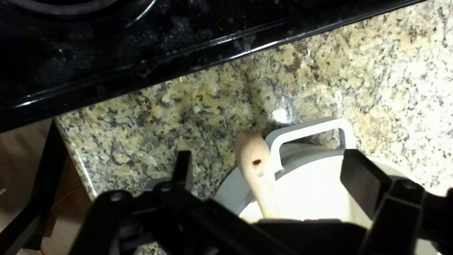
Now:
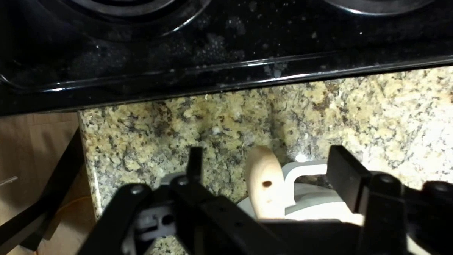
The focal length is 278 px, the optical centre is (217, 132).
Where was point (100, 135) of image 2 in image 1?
[83, 136]
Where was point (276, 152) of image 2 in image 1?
[257, 120]
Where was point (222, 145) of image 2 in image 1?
[205, 123]
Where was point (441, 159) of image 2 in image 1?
[405, 97]
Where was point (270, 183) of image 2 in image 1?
[259, 161]
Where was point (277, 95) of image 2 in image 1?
[249, 64]
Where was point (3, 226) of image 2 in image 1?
[0, 235]
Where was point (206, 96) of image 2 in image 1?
[181, 77]
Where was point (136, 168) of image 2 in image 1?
[126, 161]
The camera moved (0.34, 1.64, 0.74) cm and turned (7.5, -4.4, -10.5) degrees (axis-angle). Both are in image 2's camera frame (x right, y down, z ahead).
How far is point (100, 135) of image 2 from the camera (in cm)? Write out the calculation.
Match in image 1: (83, 136)
Lens distortion: small
With the camera's turn undone = (83, 136) rotated by (-7.5, 4.4, 10.5) degrees = (106, 150)
Disparity in y = 150 - 135 = 15 px
Pixels from centre = 150 - 132 = 18 px
Depth = (focal length * move down - pixels from centre * move ahead) / disparity = (278 * 1.64 - 18 * 0.74) / 15 = (455.92 - 13.32) / 15 = 442.6 / 15 = 29.5 cm
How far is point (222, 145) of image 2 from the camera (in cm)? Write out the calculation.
Match in image 1: (205, 123)
Lens distortion: small
With the camera's turn undone = (205, 123) rotated by (-7.5, 4.4, 10.5) degrees = (225, 159)
Disparity in y = 159 - 145 = 14 px
Pixels from centre = 159 - 132 = 27 px
Depth = (focal length * move down - pixels from centre * move ahead) / disparity = (278 * 1.64 - 27 * 0.74) / 14 = (455.92 - 19.98) / 14 = 435.94 / 14 = 31.1 cm
